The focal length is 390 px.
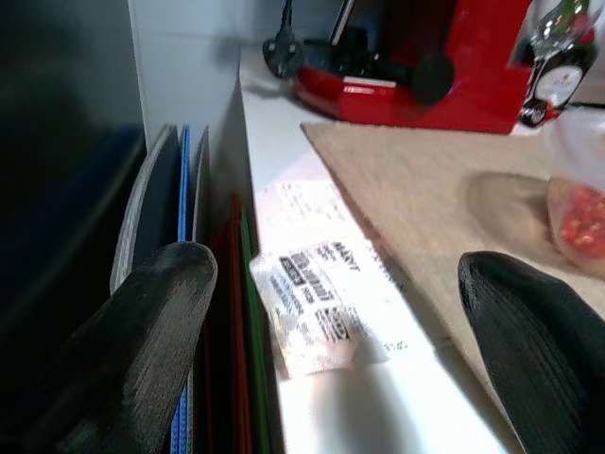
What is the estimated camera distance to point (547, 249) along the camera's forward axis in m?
0.23

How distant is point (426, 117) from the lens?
413 millimetres

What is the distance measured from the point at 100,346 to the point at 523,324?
73 millimetres

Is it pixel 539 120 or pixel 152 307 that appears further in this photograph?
pixel 539 120

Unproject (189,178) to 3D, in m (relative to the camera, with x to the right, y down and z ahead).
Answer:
(-0.156, -0.067, 0.526)

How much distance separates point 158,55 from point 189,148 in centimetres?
13.3

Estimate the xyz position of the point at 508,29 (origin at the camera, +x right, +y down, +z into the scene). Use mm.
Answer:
(201, -197, 383)

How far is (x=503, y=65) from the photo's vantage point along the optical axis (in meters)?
0.40

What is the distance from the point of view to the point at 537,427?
0.07 meters

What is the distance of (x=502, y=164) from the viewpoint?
35.3 cm

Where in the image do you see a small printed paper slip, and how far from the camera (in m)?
(317,303), 0.166 m

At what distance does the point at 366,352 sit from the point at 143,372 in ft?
0.33

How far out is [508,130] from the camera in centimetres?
44.0

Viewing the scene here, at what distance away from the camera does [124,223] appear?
324mm

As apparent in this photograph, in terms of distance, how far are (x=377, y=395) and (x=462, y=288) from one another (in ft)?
0.18

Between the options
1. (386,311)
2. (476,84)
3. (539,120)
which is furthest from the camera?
(539,120)

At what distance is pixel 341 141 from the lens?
35.8 centimetres

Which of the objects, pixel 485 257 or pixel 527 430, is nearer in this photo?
pixel 527 430
